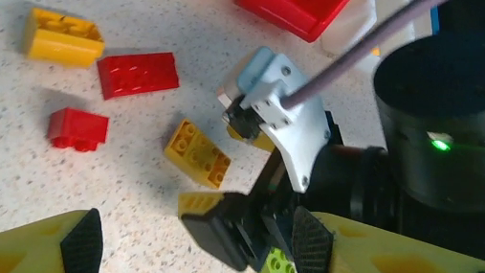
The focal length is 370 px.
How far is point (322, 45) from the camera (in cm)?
50.5
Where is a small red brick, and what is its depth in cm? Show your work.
Location: (77, 129)
Edge pixels: (49, 125), (106, 135)
Span in pixels = √((106 − 49)² + (135 − 125)²) = 58 px
True span ≈ 4.0 cm
Depth = focal length × true span / span in pixels = 370 × 4.0 / 58 = 25.5 cm
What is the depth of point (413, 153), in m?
0.155
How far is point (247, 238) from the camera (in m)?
0.225
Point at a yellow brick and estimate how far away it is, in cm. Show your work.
Location: (62, 36)
Edge pixels: (23, 31), (105, 48)
Span in pixels = √((105 − 23)² + (48 − 31)²) = 84 px
True span ≈ 5.6 cm
Depth = focal length × true span / span in pixels = 370 × 5.6 / 84 = 24.7 cm
